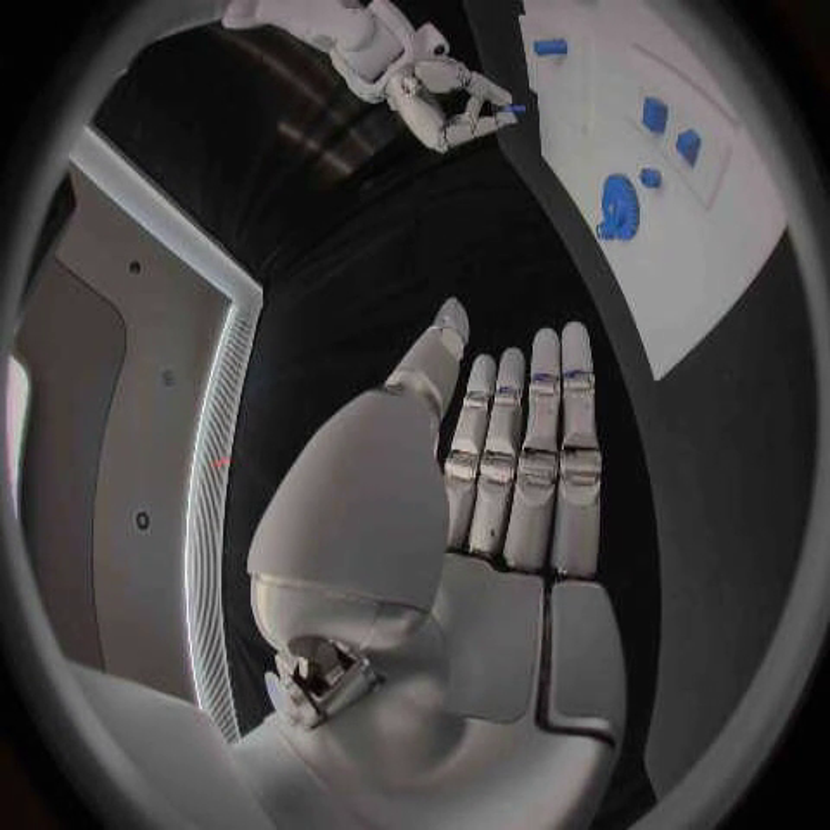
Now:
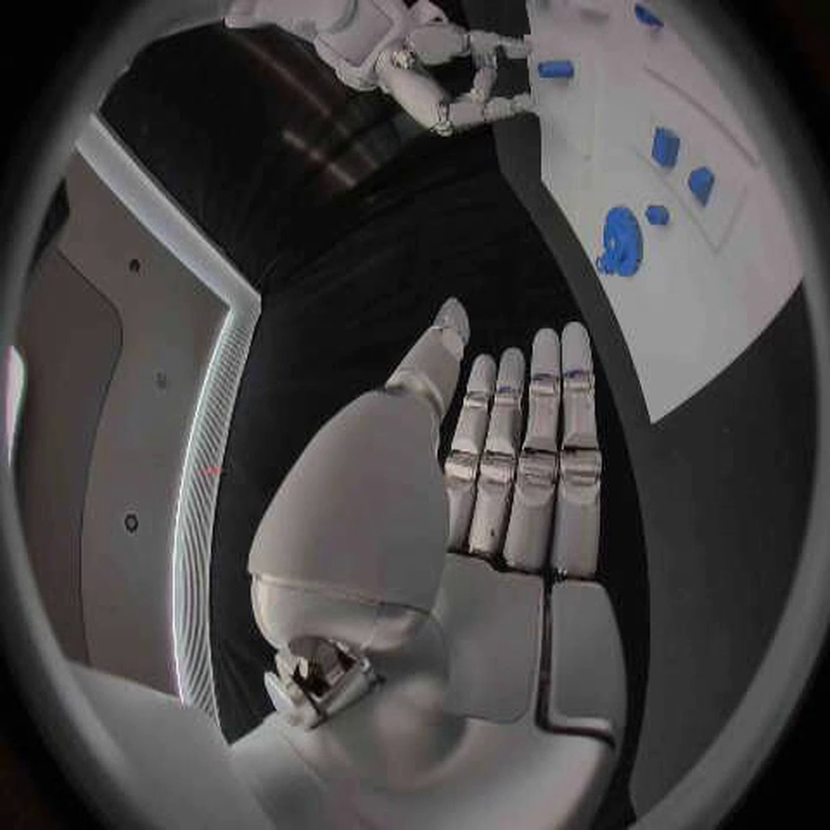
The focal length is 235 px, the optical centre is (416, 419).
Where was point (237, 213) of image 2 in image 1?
[235, 208]
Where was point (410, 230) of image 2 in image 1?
[410, 213]
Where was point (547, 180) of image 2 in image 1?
[546, 154]
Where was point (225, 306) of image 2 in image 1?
[227, 300]
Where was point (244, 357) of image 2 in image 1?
[249, 349]
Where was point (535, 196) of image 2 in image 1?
[534, 170]
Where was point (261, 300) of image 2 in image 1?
[263, 292]
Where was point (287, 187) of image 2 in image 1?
[285, 178]
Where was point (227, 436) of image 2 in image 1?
[234, 428]
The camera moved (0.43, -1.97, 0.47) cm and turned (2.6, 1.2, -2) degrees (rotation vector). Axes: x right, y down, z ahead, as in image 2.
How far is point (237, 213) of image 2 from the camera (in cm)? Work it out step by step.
In image 1: (235, 208)
Lens distortion: too large to triangulate
Depth by eye: about 99.6 cm
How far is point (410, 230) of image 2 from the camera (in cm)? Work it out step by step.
In image 1: (410, 213)
Lens distortion: too large to triangulate
Depth by eye: about 91.0 cm
